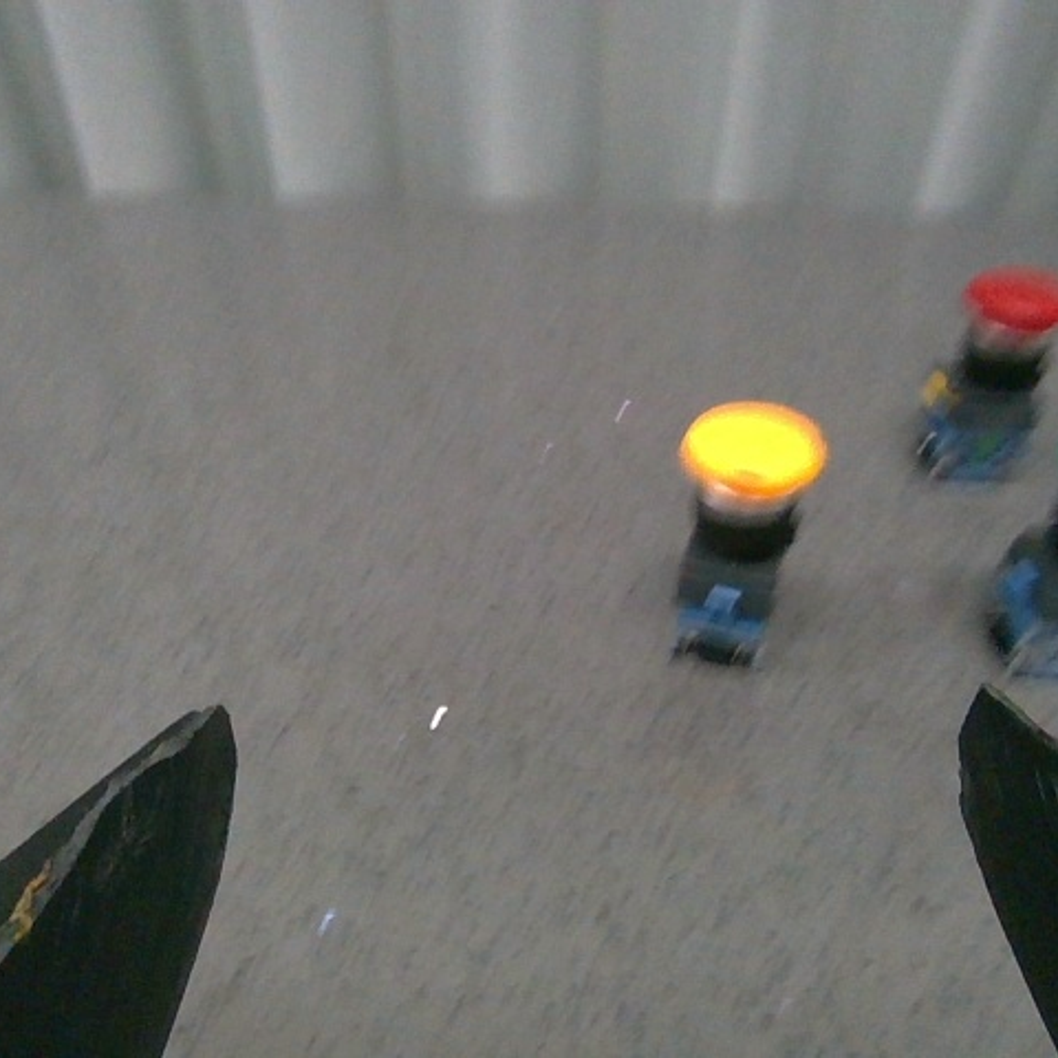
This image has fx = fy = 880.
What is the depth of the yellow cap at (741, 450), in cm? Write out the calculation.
Real size ≈ 3.9 cm
Edge pixels: (679, 450), (825, 450)
Size in pixels = 825 - 679 = 146 px
Depth = focal length · real size / size in pixels = 880 · 3.9 / 146 = 23.5 cm
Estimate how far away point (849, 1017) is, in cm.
19.5
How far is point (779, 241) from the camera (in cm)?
58.3
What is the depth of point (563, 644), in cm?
29.0
